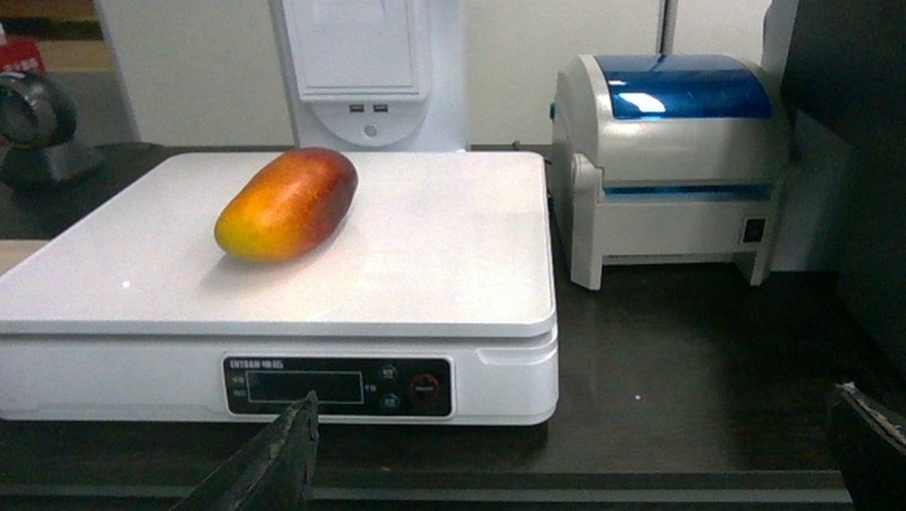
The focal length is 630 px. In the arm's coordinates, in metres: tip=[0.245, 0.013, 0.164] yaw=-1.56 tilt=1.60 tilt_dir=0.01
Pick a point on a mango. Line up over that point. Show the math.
Mango: pixel (287, 205)
Going straight down, the gripper lands: below the image
Offset right in the image ≈ -0.146 m
Offset up in the image ≈ 0.273 m
Image right, in the arm's axes = (cos(yaw), sin(yaw)) = (cos(-1.56), sin(-1.56)) = (0.011, -1.000)
Image up, in the arm's axes = (-sin(yaw), cos(yaw)) = (1.000, 0.011)
Move = offset right × image right + offset up × image up = -0.146 × (0.011, -1.000) + 0.273 × (1.000, 0.011) = (0.271, 0.149) m
New position = tip + move = (0.245, 0.013) + (0.271, 0.149) = (0.516, 0.162) m
Distance to move = √(0.271² + 0.149²) = 0.309 m
Lined up before moving (within 0.02 m)? 0.309 ≥ 0.02, so no
